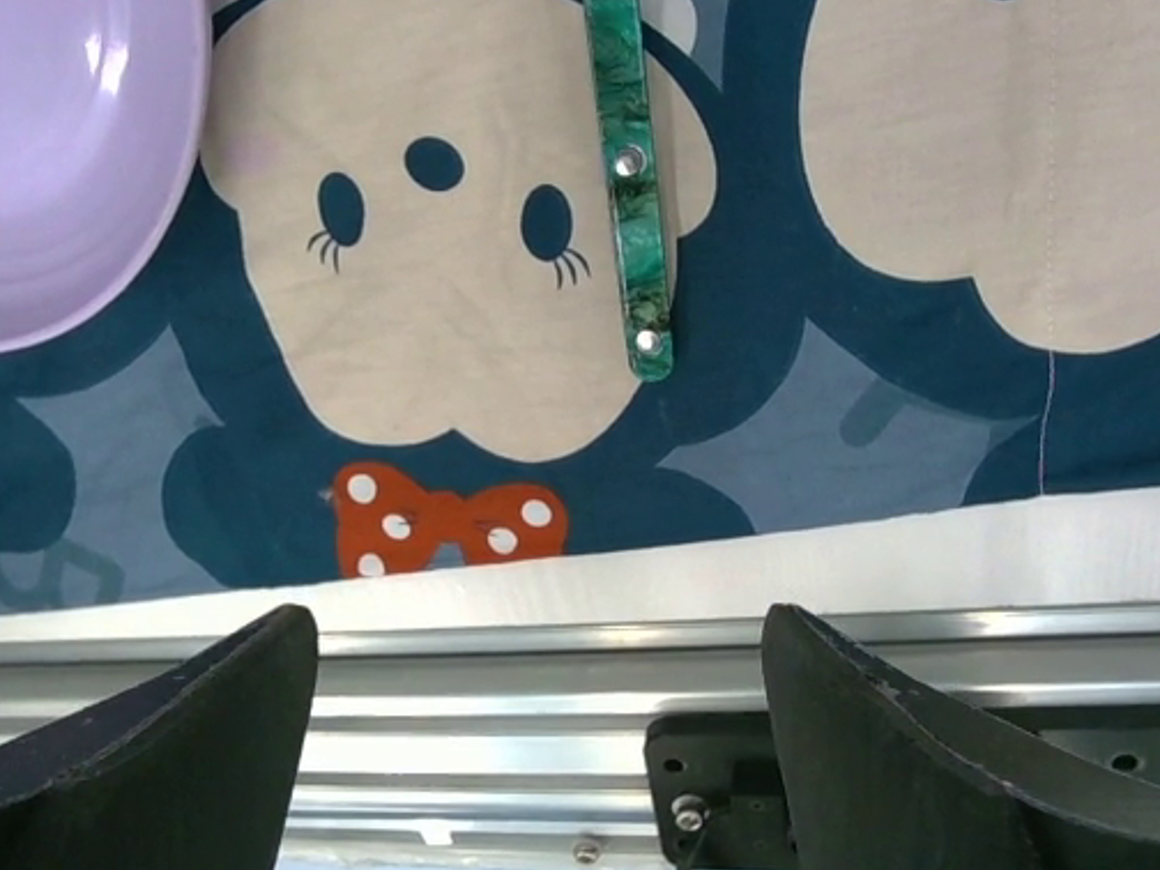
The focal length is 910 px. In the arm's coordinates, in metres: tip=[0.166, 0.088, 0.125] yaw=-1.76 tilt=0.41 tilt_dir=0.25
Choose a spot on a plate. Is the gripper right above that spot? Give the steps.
Plate: at (14, 77)
Spot straight below the gripper: (617, 371)
Gap right in the picture ~ -0.159 m
Gap up in the picture ~ 0.071 m
Picture right, in the arm's axes = (cos(yaw), sin(yaw)) = (cos(-1.76), sin(-1.76)) = (-0.188, -0.982)
Picture up, in the arm's axes = (-sin(yaw), cos(yaw)) = (0.982, -0.188)
Move = gap right * picture right + gap up * picture up = -0.159 * (-0.188, -0.982) + 0.071 * (0.982, -0.188) = (0.100, 0.143) m
Goal = tip + move = (0.166, 0.088) + (0.100, 0.143) = (0.266, 0.231) m
Length of the move = sqrt(0.100**2 + 0.143**2) = 0.174 m
Lined up (within 0.02 m)? 0.174 >= 0.02, so no
